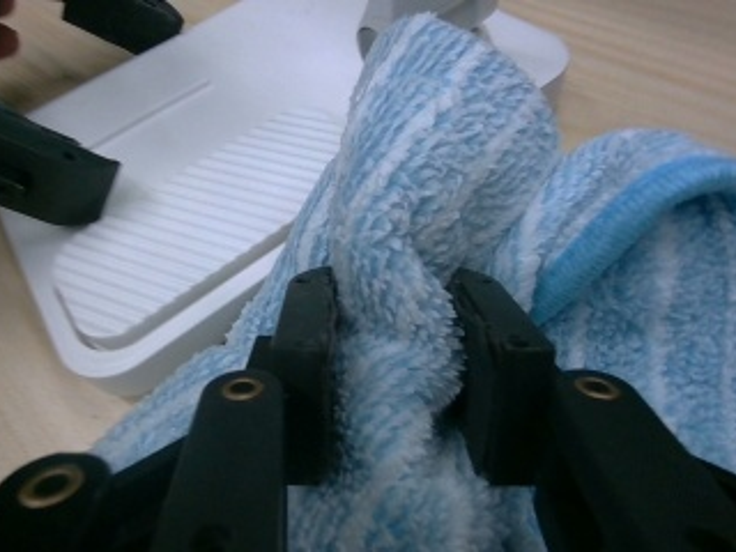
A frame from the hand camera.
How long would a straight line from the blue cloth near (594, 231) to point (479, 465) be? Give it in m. ~0.044 m.
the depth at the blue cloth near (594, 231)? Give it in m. ~0.087 m.
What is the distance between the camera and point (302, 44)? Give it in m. ~0.175 m.
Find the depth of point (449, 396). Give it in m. ~0.078 m.
